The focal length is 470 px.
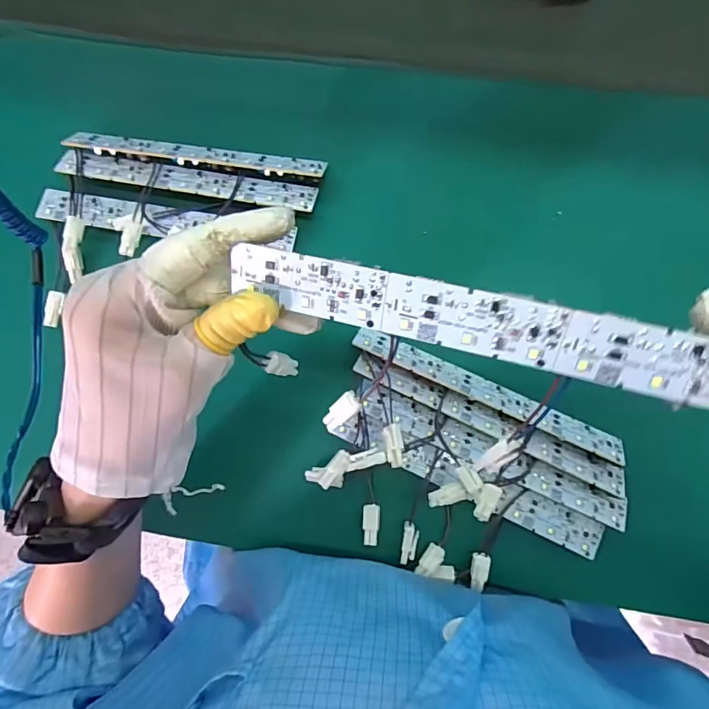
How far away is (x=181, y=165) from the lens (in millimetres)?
355

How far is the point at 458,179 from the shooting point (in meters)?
0.35

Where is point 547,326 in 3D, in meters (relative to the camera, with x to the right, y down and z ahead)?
(0.067, -0.010, 0.164)

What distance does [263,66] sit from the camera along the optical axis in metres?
0.35

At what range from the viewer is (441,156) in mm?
356

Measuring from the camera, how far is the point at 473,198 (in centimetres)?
35.4

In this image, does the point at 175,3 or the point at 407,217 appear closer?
the point at 407,217

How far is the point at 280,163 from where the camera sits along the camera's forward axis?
0.35 m

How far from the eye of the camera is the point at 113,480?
7.85 inches

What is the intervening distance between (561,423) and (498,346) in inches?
6.92

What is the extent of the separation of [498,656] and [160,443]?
0.18 m

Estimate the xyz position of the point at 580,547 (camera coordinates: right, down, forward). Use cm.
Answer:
(14.9, 12.7, 31.0)

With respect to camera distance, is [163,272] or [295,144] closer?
[163,272]

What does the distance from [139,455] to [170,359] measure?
0.05 m

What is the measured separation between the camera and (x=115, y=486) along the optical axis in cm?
20.0

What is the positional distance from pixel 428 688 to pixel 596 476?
0.18 metres

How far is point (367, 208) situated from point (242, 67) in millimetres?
141

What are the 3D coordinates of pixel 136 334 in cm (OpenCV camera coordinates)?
(-8.7, -0.8, 18.8)

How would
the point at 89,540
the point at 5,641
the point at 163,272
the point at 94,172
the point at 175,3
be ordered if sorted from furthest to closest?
the point at 175,3 → the point at 94,172 → the point at 5,641 → the point at 89,540 → the point at 163,272

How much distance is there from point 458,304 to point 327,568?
0.18 metres

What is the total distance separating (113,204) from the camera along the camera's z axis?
36.4 centimetres

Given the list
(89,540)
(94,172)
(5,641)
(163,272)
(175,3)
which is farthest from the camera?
(175,3)

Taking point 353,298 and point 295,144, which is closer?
point 353,298
